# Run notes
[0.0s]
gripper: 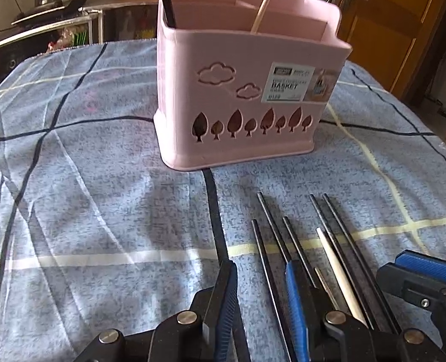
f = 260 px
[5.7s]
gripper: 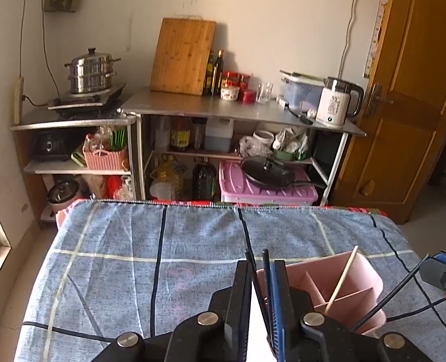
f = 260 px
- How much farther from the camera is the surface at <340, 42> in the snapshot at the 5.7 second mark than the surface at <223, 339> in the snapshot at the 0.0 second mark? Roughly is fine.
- 1.28 meters
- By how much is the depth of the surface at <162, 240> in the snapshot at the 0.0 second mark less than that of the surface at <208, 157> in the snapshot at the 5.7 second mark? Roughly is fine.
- 1.47 meters
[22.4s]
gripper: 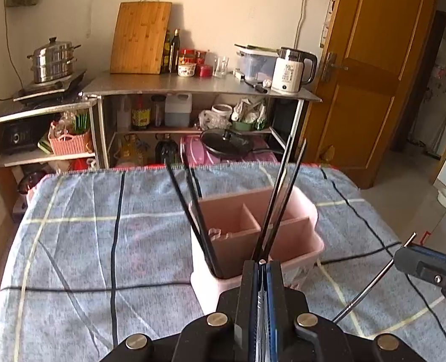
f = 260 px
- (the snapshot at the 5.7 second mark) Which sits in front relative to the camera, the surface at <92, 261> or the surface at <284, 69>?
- The surface at <92, 261>
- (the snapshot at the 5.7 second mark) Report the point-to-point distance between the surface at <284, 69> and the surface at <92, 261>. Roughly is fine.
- 1.46 meters
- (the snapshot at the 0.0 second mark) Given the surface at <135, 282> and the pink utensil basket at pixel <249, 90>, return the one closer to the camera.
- The surface at <135, 282>
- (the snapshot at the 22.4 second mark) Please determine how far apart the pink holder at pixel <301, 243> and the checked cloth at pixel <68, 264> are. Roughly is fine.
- 0.36 meters
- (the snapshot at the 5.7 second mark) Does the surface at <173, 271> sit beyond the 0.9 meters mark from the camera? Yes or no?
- No
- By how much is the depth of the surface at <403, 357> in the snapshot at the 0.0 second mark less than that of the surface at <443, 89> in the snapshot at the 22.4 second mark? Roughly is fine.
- 2.42 meters
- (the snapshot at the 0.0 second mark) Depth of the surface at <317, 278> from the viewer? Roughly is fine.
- 0.15 meters
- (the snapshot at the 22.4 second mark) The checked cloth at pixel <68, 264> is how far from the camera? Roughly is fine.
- 0.35 meters
